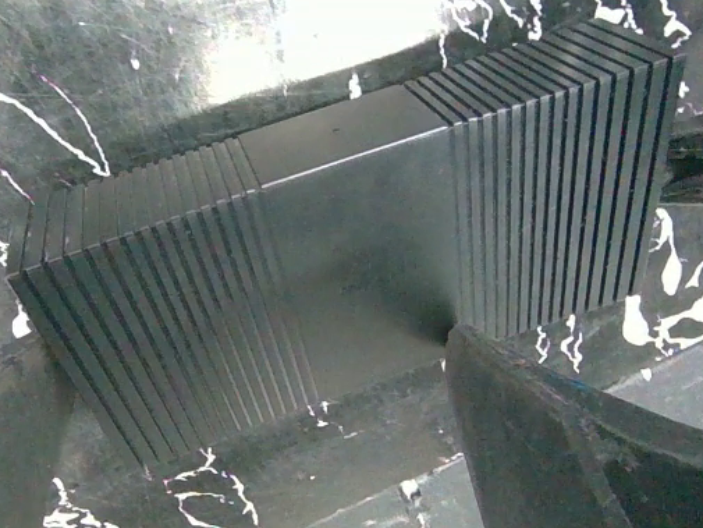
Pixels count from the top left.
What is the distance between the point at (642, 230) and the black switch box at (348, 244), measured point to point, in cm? about 7.4cm
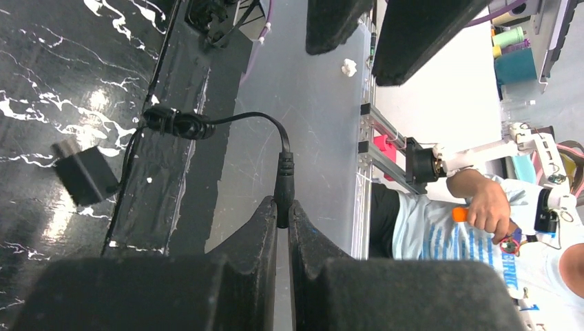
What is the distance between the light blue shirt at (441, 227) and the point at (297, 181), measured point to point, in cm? about 63.9cm
